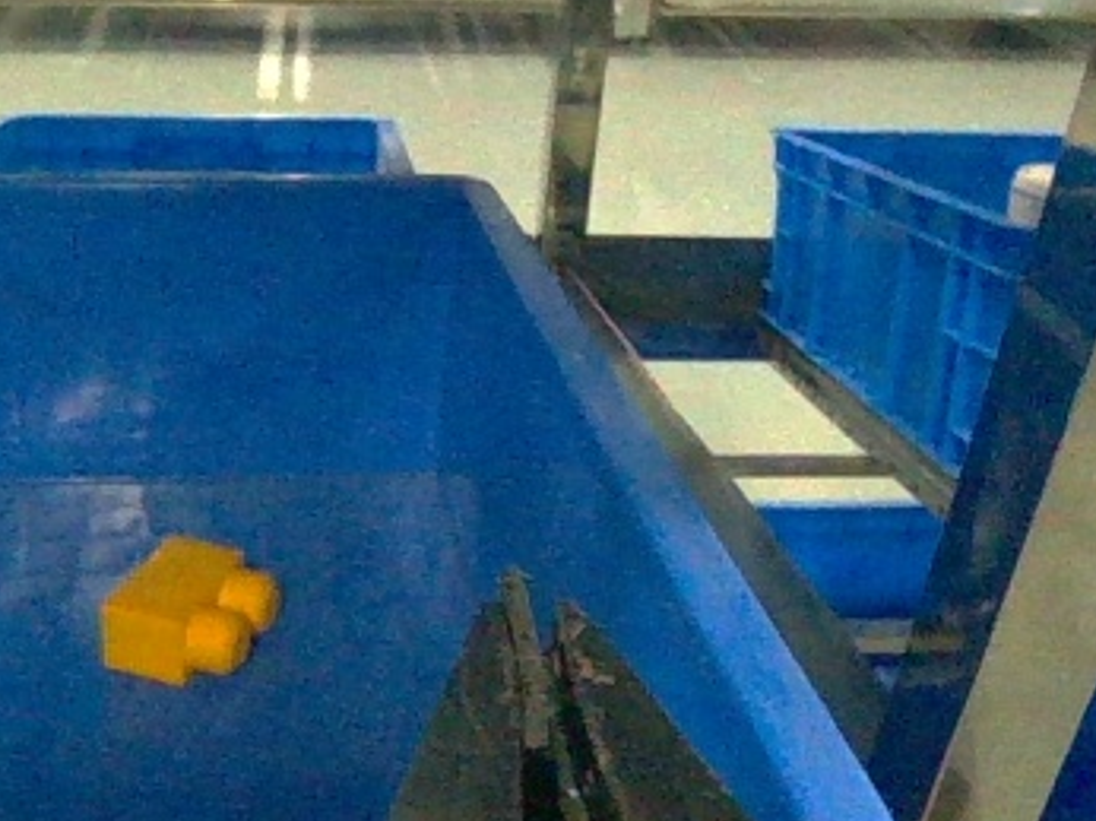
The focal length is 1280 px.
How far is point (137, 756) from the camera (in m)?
0.49
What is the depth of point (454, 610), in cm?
58.4
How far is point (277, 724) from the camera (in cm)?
51.4
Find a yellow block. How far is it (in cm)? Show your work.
Location: (191, 607)
Edge pixels: (137, 674), (243, 553)
Apparent span = sqrt((243 - 137)^2 + (674 - 553)^2) = 161 px
True span ≈ 7.0 cm
Depth = focal length * true span / apparent span = 1280 * 7.0 / 161 = 55.7 cm
